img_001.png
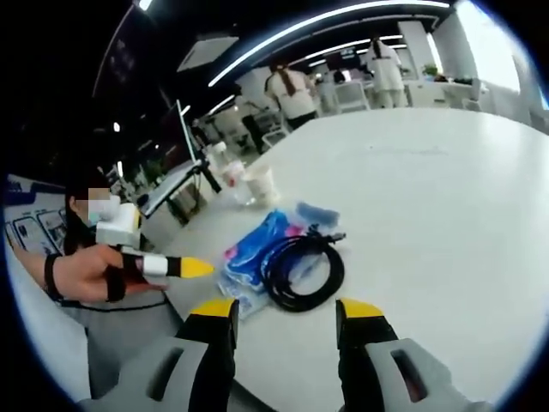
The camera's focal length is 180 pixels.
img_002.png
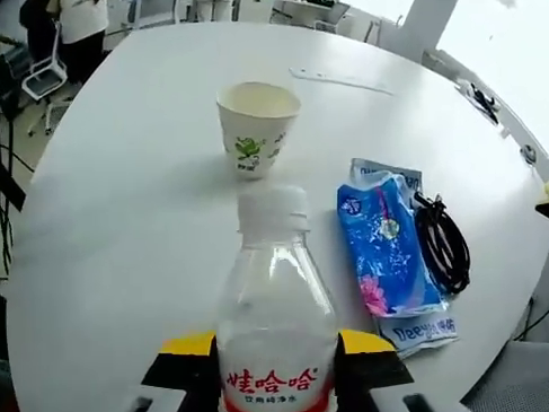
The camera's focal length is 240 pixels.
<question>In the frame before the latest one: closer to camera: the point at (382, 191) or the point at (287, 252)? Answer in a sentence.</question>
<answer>Of the point at (382, 191) and the point at (287, 252), the lower depth value goes to the point at (287, 252).</answer>
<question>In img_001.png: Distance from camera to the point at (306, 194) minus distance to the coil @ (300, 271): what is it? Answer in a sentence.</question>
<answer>The front-to-back separation from the coil @ (300, 271) back to the point at (306, 194) is 6.3 inches.</answer>
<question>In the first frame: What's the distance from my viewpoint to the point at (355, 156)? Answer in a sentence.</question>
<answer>From the lens, the point at (355, 156) is about 17.7 inches away.</answer>
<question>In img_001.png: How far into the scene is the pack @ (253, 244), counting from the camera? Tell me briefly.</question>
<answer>The pack @ (253, 244) lies at roughly 11.2 inches from the camera.</answer>
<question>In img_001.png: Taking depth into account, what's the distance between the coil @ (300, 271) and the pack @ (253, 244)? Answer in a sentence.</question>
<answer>The coil @ (300, 271) and the pack @ (253, 244) sit about 3.5 inches from each other.</answer>
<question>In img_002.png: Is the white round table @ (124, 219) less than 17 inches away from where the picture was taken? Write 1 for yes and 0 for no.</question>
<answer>1</answer>
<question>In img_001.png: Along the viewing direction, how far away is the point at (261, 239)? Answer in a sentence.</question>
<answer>In camera coordinates, the point at (261, 239) has a depth of 11.2 inches.</answer>
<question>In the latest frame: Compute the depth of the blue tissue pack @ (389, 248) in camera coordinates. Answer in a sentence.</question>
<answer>The camera's distance to the blue tissue pack @ (389, 248) comes out to 7.6 inches.</answer>
